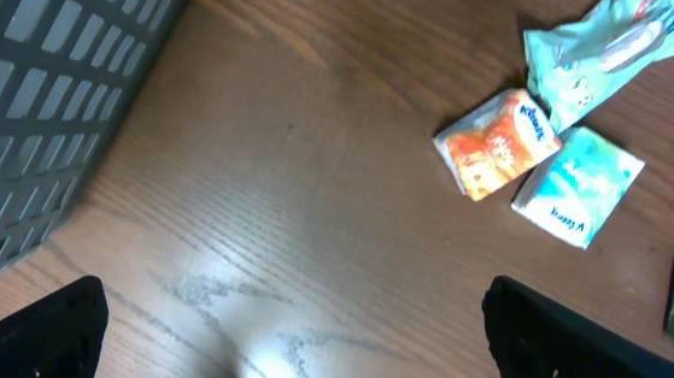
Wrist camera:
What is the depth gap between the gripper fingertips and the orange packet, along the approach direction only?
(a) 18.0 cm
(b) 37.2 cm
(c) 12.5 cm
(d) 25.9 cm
a
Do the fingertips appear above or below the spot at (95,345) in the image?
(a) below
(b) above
b
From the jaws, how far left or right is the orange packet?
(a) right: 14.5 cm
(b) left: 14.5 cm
a
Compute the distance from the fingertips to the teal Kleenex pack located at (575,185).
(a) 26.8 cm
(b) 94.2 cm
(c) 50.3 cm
a
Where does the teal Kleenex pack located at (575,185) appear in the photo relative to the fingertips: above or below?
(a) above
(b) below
a
